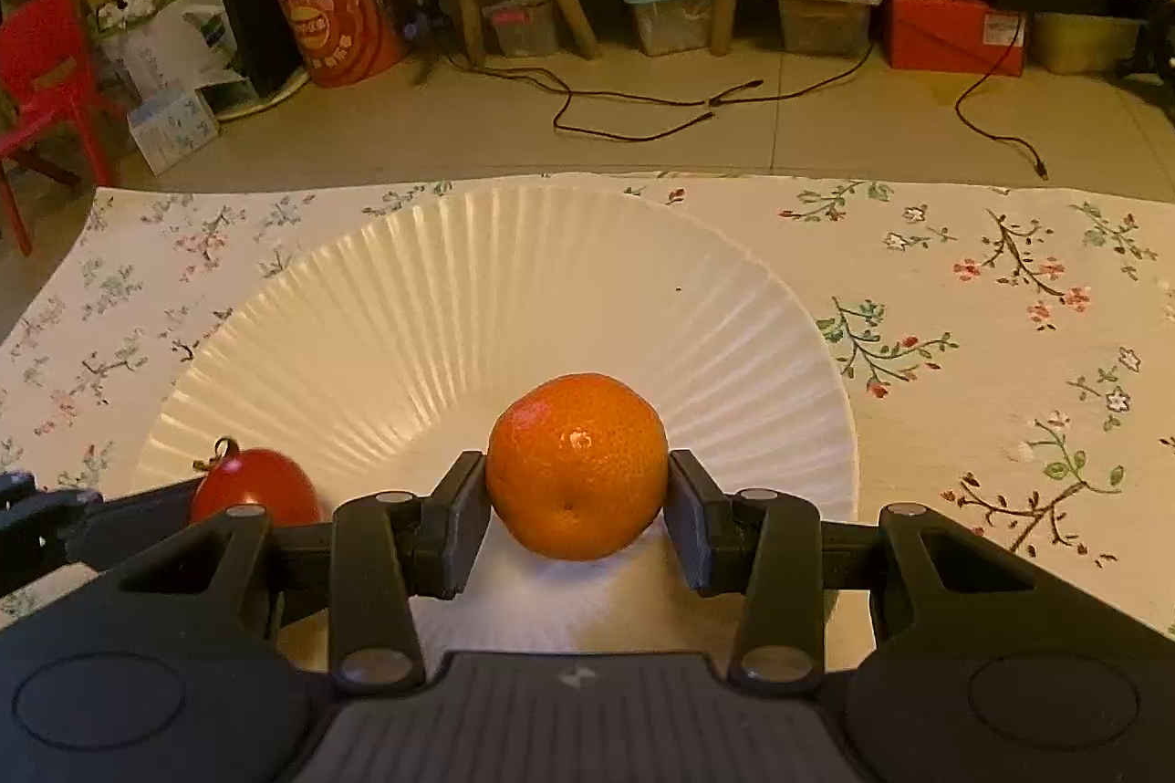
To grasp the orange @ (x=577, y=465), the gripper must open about 3.7 centimeters.
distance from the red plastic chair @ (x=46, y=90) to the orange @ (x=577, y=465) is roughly 169.0 centimeters
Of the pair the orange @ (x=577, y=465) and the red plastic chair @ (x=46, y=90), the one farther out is the red plastic chair.
